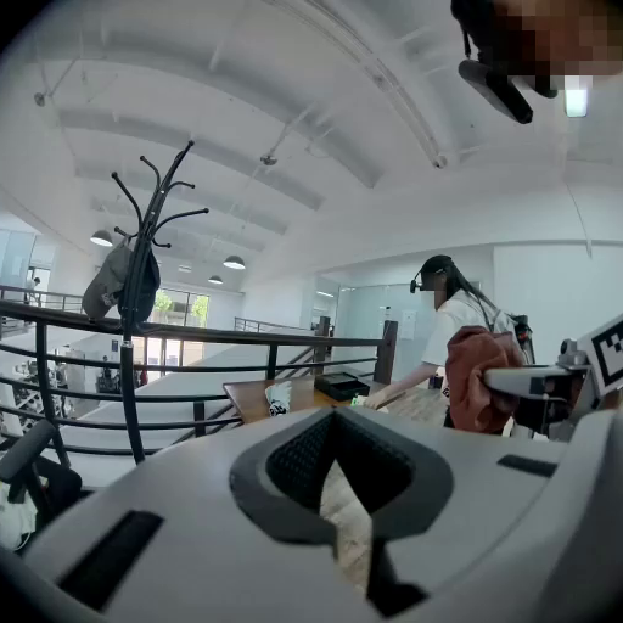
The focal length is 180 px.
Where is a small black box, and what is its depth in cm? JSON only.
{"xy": [340, 386], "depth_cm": 105.2}
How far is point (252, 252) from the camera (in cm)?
569.1
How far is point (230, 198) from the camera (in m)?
3.472
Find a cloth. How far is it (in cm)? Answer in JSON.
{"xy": [475, 349], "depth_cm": 20.4}
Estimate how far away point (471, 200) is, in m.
1.724
